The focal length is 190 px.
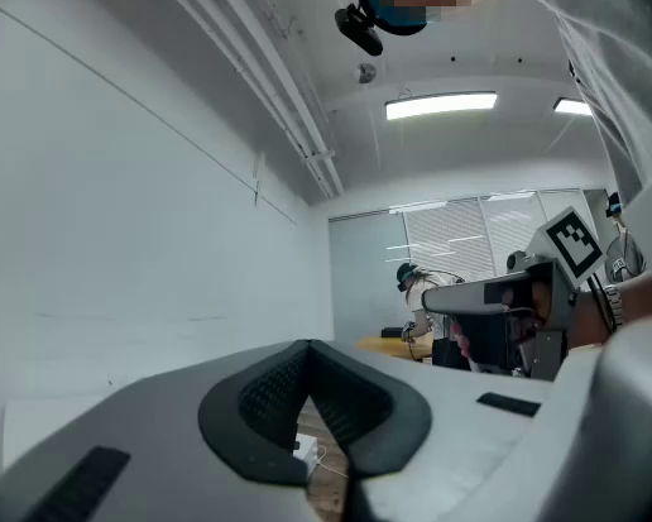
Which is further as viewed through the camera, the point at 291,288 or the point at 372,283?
the point at 372,283

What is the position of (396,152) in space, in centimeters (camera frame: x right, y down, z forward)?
(120.3, -179.7, 283.8)

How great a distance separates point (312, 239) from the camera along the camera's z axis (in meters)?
2.925

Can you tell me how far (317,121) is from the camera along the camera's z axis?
198.0 centimetres

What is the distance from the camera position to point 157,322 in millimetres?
702

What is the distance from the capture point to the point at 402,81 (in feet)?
5.786

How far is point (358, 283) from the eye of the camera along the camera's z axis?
2613 mm

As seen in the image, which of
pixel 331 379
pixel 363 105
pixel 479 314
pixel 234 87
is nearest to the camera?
pixel 331 379

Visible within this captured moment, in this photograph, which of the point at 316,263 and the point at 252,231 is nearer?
the point at 252,231

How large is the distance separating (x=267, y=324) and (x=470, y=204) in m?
3.034

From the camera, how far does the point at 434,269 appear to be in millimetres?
2367

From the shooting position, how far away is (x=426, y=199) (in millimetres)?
2546

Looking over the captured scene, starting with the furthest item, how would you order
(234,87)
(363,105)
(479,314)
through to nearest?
(363,105)
(234,87)
(479,314)

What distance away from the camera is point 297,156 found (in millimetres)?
2846

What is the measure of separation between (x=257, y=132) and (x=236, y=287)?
66.46 inches

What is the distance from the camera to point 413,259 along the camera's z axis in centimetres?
247.1

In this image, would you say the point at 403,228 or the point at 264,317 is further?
the point at 403,228

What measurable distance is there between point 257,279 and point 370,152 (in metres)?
2.845

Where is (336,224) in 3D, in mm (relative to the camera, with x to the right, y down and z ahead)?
(170, -568, 2914)

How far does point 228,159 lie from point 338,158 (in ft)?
7.339

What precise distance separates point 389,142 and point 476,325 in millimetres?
3605

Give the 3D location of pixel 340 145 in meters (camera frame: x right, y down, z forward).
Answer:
(0.300, -2.123, 3.181)

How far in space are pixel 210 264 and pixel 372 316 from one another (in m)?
2.050
